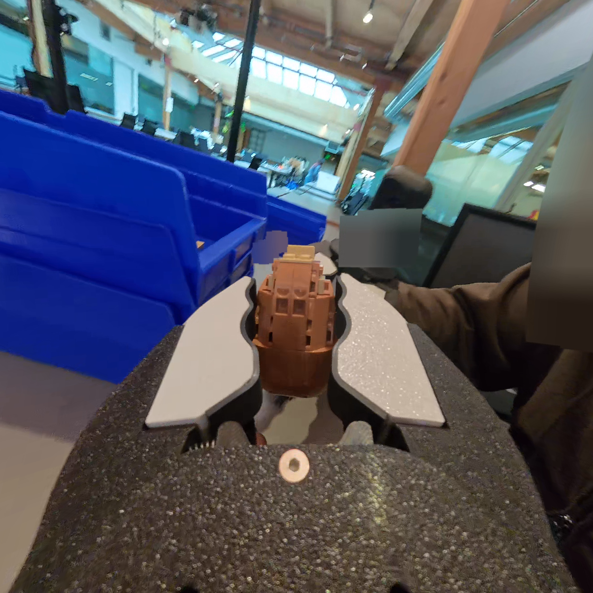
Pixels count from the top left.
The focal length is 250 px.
**Question:** Looking at this photo, what's the depth of the spot at 524,388? Give it in centimetres. A rough figure will do.
**Answer:** 35 centimetres or so.

**Question:** How much distance separates the camera from the spot at 550,465? Give it in centimetres. A rough figure will do.
**Answer:** Depth: 28 centimetres.

**Question:** Depth estimate for the spot at 77,102, please. Give it in centimetres. A rough figure will do.
**Answer:** Its depth is about 235 centimetres.

**Question:** Is it the spot at 578,421 or the spot at 397,393 that's closer to the camera?
**Answer:** That would be the spot at 397,393.

**Question:** Find the distance between the spot at 465,124 and the camera. Give it in centimetres. A rough figure will do.
**Answer:** Its depth is about 411 centimetres.

